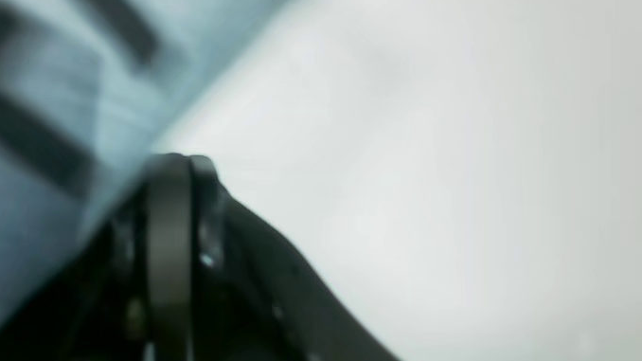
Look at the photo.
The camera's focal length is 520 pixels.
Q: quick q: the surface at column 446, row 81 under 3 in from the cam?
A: no
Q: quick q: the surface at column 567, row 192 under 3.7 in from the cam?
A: no
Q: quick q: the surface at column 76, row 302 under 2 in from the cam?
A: no
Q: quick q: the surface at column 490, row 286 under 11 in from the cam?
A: yes
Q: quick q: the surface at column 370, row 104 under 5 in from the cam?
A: yes
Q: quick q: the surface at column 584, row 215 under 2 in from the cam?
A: no
